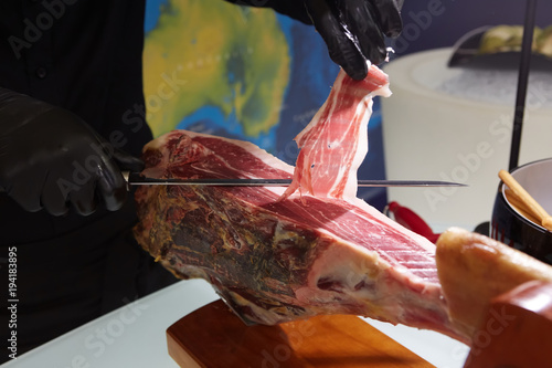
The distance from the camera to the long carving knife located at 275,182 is 63.5 centimeters.
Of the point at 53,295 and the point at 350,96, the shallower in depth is the point at 350,96.
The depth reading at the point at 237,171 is 68.2 centimeters.
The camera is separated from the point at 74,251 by 80.8 centimeters.
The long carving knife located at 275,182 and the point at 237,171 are 5.8 centimeters apart.
